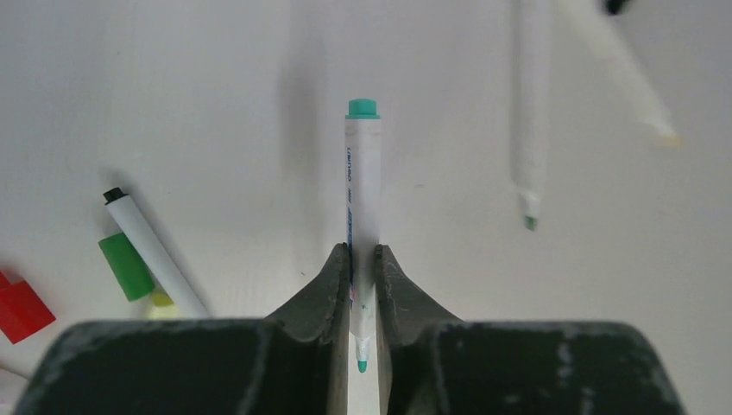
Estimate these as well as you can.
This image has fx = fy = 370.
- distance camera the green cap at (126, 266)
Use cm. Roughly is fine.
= 16
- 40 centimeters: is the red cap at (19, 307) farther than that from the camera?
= No
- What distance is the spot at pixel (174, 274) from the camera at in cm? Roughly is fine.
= 17
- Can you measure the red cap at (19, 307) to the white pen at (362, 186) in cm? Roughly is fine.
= 16
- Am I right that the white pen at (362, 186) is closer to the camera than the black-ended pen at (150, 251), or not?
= Yes
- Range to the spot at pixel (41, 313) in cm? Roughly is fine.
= 17
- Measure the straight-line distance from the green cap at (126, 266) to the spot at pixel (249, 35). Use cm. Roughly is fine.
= 11
